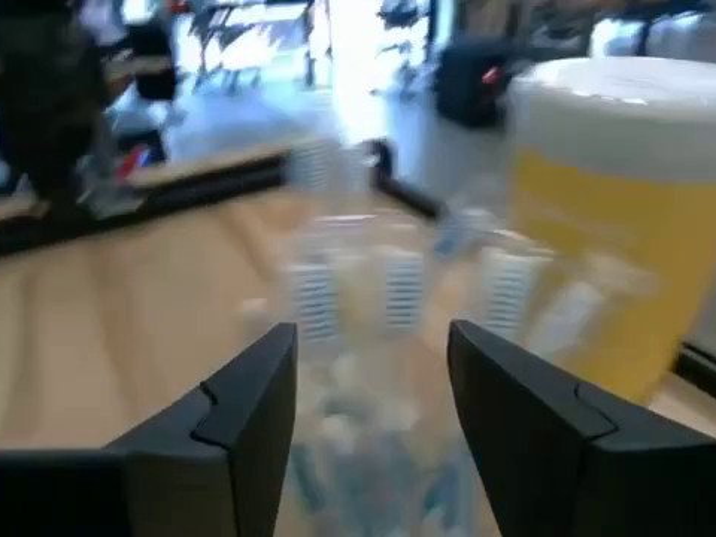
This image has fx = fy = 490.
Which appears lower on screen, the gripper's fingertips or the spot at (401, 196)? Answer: the gripper's fingertips
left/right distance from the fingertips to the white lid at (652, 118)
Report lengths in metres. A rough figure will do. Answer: right by 0.11
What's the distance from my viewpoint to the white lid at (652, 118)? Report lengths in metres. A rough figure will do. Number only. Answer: 0.18
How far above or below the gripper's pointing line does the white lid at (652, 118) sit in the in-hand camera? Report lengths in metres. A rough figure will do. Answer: up by 0.04
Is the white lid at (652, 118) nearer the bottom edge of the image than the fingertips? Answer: no
